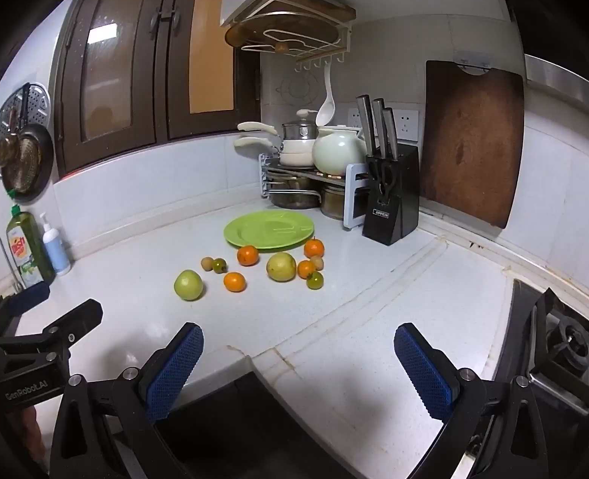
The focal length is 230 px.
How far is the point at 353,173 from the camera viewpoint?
509 millimetres

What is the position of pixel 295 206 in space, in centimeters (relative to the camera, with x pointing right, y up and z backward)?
(0.3, 10.5, -73.2)

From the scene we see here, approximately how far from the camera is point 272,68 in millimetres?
678

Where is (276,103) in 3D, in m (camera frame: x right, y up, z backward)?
(-0.067, 0.499, -0.745)

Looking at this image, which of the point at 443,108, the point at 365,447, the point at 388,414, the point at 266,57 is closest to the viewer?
the point at 365,447

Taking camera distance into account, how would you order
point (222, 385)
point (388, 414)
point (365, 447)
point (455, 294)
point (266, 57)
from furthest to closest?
1. point (266, 57)
2. point (455, 294)
3. point (222, 385)
4. point (388, 414)
5. point (365, 447)

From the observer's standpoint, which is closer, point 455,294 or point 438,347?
point 438,347

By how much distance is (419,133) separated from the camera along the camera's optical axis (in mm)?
515

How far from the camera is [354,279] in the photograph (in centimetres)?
39.8

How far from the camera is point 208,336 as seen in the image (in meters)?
0.286

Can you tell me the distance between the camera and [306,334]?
0.291 m

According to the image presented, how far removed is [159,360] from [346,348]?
9.77 inches

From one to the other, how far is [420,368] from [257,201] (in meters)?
0.796

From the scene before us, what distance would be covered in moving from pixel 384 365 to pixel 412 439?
105mm

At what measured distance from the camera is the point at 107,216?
53.6cm

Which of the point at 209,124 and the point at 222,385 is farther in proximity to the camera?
the point at 209,124

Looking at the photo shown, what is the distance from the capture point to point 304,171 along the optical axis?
660 mm

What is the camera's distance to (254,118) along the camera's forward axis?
2.617 ft

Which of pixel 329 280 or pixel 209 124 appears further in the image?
pixel 209 124

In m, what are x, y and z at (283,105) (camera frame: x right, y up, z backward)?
(-0.042, 0.489, -0.745)

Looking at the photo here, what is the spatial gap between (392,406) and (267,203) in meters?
0.711

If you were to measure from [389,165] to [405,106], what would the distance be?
0.911 ft

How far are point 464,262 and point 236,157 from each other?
753 millimetres
